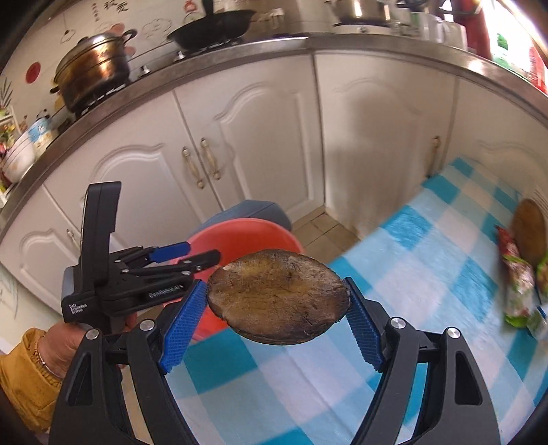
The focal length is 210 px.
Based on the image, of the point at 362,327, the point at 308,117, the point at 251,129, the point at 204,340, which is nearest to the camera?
the point at 362,327

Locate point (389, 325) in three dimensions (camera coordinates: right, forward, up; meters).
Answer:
(0.047, 0.070, -0.040)

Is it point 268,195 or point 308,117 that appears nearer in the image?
point 308,117

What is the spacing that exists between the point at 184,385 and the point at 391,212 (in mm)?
659

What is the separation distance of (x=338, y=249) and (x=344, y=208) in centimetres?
18.1

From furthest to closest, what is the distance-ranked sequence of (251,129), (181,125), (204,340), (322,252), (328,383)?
(322,252) > (251,129) > (181,125) > (204,340) > (328,383)

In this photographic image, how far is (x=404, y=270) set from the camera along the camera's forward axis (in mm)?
165

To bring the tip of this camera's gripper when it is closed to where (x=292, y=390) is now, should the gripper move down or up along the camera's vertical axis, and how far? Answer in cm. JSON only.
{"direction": "down", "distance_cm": 8.0}

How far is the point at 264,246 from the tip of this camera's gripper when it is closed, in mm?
248

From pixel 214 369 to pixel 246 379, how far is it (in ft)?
0.090

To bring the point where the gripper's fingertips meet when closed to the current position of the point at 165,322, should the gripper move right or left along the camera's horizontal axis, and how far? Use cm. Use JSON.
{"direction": "left", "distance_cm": 4.9}

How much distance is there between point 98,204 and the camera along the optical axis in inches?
4.39

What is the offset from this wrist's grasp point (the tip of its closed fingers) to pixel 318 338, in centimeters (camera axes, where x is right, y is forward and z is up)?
(3.1, 1.2, -4.8)

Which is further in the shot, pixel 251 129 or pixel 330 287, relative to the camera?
pixel 251 129

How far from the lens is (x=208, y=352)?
14.4cm

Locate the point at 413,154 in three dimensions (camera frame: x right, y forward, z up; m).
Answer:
(0.336, 0.414, 0.176)

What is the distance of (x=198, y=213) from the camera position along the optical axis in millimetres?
605

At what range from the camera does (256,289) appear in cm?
10.8

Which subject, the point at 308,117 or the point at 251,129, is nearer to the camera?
the point at 251,129

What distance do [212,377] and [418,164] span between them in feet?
1.837

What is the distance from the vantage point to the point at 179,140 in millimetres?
447

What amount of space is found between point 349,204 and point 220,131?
0.531 m

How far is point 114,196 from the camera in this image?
0.401 feet

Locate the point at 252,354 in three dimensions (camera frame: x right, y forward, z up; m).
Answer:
(-0.018, 0.140, -0.098)

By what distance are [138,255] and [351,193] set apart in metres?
0.693

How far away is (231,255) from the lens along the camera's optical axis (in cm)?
40.3

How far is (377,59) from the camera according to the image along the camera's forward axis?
32.6cm
